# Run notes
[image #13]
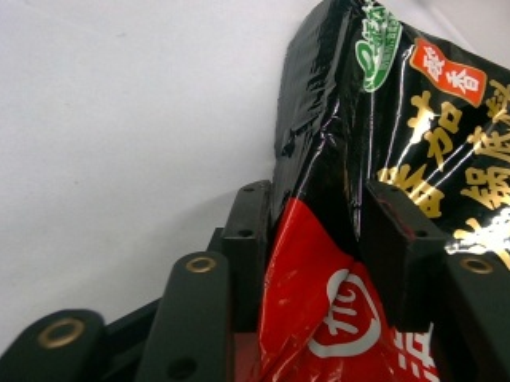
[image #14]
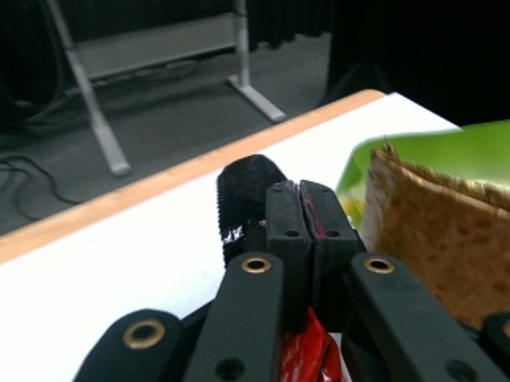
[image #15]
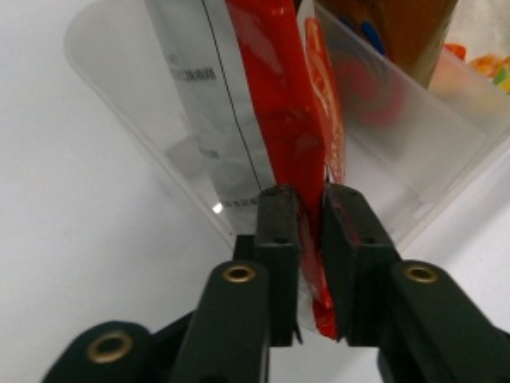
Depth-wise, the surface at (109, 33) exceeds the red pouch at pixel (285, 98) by 7.2 cm.
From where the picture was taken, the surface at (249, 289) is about 6.7 cm away.
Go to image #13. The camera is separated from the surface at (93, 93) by 12.5 cm.
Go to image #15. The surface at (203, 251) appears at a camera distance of 19.8 cm.
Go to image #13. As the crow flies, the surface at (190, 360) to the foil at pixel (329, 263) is 4.7 cm.
